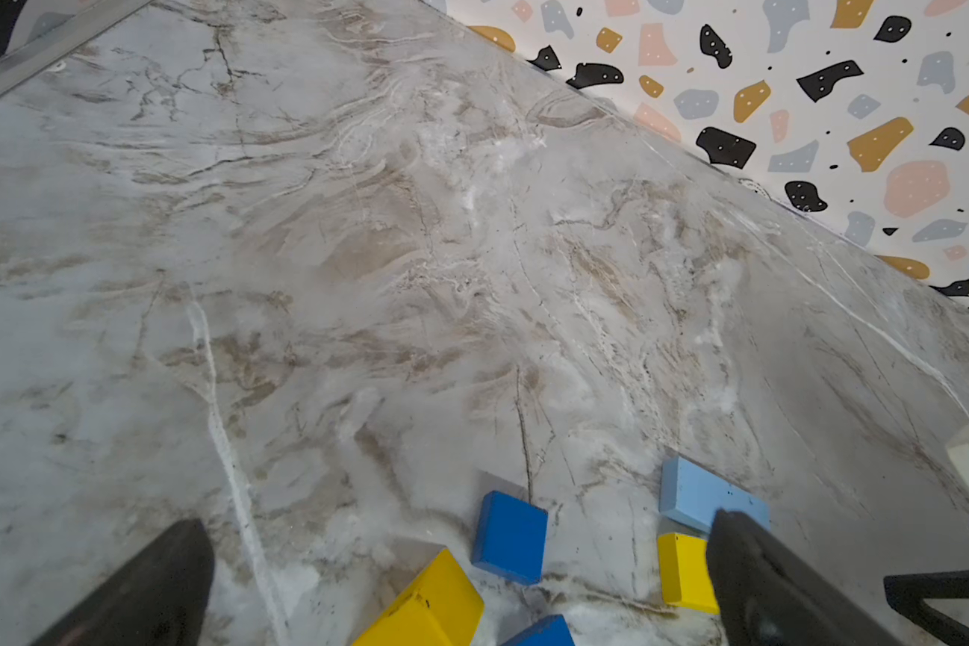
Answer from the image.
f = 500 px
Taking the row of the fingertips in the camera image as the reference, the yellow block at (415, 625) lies below it.
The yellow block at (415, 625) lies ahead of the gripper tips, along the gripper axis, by 6 cm.
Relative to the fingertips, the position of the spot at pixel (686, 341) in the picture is higher.
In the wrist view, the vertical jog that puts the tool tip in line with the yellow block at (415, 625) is 12 cm down.
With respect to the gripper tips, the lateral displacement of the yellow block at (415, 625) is 2 cm left.
